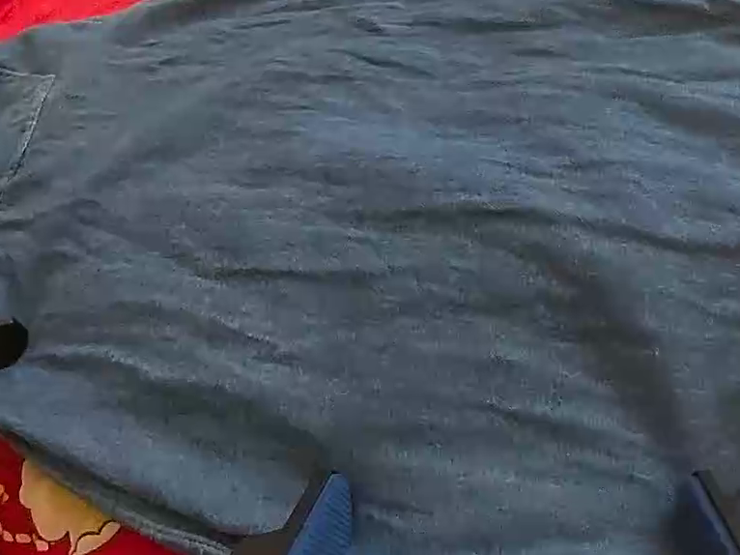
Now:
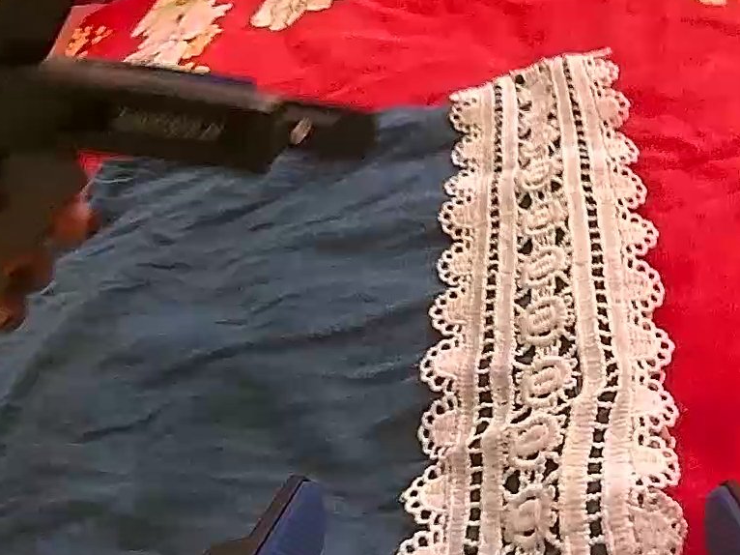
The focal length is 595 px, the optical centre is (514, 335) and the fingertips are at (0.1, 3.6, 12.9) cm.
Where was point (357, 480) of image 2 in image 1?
[714, 454]
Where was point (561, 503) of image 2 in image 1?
out of view
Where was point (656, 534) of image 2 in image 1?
out of view
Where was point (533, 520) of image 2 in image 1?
out of view
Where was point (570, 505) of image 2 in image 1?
out of view
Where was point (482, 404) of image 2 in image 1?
out of view
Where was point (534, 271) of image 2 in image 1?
out of view
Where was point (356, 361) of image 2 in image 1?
[718, 289]
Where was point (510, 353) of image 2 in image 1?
out of view
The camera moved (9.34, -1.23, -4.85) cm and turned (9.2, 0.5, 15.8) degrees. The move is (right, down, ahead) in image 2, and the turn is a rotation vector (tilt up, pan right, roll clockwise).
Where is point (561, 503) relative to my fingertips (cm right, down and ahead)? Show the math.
Same point in image 1: out of view, so can't triangulate
Estimated depth ≈ 12.6 cm
Right of the camera = (x − centre x) × depth ÷ focal length = (561 − 514) × 12.6 ÷ 595 = 1.0 cm
Down from the camera = (y − centre y) × depth ÷ focal length = (503 − 335) × 12.6 ÷ 595 = 3.6 cm
From the fingertips = (right, down, depth) − fingertips = (1.0, 3.6, 12.6) − (0.1, 3.6, 12.9) = (0.9, 0.0, -0.3) cm
Between the fingers? yes
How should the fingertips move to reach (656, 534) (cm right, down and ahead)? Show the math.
Same point in image 1: out of view, so can't triangulate
Estimated depth ≈ 11.5 cm
Right of the camera ≈ 2.9 cm
Down from the camera ≈ 4.1 cm
From the fingertips = (right, down, depth) − fingertips = (2.9, 4.1, 11.5) − (0.1, 3.6, 12.9) = (2.8, 0.5, -1.4) cm
Between the fingers? maybe
